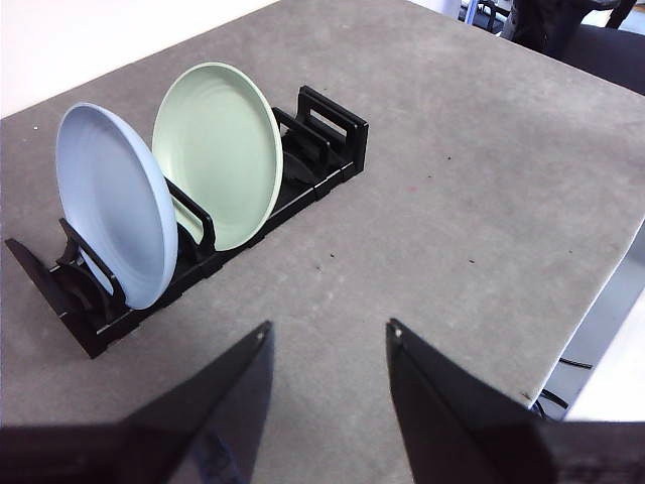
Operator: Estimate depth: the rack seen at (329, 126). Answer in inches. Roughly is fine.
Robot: 25 in, roughly.
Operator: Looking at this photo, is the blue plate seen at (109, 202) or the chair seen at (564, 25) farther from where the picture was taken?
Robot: Farther: the chair
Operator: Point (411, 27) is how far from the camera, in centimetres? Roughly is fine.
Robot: Estimated at 91 cm.
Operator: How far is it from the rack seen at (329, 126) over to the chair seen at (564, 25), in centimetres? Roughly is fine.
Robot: Around 102 cm.
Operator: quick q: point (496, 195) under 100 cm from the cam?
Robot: yes
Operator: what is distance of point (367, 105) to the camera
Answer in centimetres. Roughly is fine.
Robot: Point (367, 105) sits about 74 cm away.
